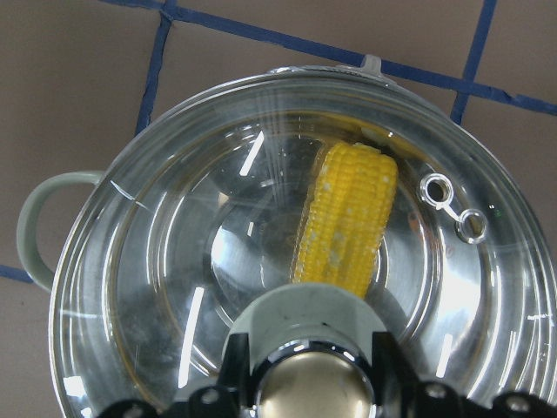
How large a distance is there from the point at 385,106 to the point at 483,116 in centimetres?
16.3

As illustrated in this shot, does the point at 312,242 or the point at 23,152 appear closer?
the point at 312,242

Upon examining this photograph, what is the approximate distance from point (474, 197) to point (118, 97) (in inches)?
10.53

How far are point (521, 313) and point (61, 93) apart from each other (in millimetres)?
352

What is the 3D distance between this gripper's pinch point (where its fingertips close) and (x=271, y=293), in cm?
2.8

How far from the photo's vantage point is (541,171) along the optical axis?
0.33 metres

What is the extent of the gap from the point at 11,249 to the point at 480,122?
0.40 metres

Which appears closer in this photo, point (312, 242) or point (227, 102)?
point (227, 102)

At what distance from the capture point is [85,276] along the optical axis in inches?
8.13

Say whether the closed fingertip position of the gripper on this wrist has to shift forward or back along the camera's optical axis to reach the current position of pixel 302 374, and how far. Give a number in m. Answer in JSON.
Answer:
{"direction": "back", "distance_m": 0.023}

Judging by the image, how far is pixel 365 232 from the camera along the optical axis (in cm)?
23.5

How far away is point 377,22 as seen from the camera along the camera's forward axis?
1.026ft

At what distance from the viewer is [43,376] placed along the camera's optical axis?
351mm

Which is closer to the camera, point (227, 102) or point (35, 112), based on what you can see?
point (227, 102)

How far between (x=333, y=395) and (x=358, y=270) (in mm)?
111

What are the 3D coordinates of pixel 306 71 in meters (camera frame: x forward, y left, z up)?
(0.192, -0.013, 0.065)

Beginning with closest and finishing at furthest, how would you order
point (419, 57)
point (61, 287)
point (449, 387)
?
1. point (449, 387)
2. point (61, 287)
3. point (419, 57)

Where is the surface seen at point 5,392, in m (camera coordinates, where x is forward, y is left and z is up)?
(0.353, 0.242, -0.161)

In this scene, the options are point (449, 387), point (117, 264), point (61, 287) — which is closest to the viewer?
point (449, 387)

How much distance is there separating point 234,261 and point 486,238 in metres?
0.17

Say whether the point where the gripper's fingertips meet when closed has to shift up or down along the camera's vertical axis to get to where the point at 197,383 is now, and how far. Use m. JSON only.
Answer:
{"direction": "down", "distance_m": 0.061}

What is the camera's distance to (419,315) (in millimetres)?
268

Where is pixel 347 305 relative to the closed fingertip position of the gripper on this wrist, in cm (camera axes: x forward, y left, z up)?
(0.4, -1.6, 1.9)

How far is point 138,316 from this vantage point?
24.5 cm

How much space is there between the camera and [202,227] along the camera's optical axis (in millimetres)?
280

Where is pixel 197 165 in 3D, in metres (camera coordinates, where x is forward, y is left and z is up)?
(0.239, 0.049, 0.025)

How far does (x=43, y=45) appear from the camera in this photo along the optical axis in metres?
0.32
